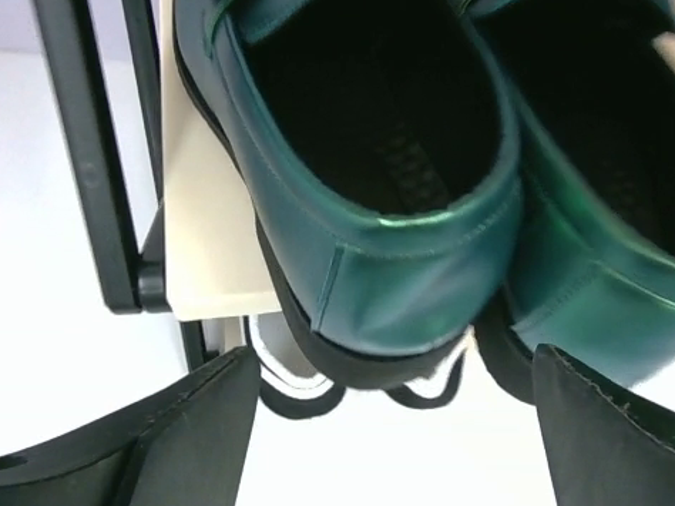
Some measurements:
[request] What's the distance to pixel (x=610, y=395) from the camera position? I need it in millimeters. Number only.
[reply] 99
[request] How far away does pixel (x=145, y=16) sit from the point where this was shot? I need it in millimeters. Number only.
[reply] 307
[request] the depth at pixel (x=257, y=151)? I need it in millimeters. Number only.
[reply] 180
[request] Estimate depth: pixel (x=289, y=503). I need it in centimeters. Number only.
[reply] 41.6
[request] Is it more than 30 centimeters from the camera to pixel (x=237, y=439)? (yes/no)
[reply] No
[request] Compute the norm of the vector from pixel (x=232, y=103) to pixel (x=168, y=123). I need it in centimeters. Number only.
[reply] 8.3
